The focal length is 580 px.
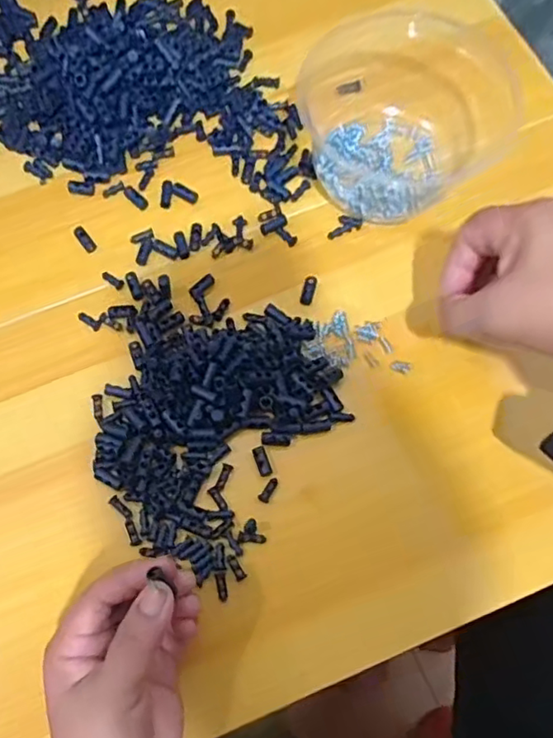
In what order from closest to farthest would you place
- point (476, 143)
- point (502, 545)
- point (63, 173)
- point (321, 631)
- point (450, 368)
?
point (321, 631)
point (502, 545)
point (450, 368)
point (63, 173)
point (476, 143)

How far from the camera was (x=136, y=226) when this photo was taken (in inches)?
17.27

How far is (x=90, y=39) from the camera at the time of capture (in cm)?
48.7

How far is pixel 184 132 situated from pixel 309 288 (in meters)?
0.160

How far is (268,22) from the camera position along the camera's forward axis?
0.545 meters

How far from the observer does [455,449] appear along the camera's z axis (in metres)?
0.381

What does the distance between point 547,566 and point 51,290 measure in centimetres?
36.9

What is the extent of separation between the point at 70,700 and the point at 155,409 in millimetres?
175

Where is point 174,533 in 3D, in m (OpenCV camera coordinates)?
(-0.061, 0.100, 0.332)

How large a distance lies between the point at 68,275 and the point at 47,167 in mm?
92

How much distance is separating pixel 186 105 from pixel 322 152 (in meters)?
0.108

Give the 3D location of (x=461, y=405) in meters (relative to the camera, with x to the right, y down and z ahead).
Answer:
(0.116, 0.030, 0.393)

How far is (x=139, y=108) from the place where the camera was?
0.479m

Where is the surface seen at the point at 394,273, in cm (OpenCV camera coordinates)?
(7.7, -5.6, 44.0)

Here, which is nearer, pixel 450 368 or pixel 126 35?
pixel 450 368

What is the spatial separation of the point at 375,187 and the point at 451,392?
0.523ft

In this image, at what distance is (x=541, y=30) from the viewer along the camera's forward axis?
0.924 m

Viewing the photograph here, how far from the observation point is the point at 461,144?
49.5 centimetres

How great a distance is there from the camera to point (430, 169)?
0.485m

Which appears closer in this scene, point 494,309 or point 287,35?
point 494,309

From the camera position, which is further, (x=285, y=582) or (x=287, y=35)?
(x=287, y=35)

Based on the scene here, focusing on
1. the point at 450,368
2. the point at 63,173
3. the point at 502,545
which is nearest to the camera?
the point at 502,545

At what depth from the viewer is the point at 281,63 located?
52.6 centimetres
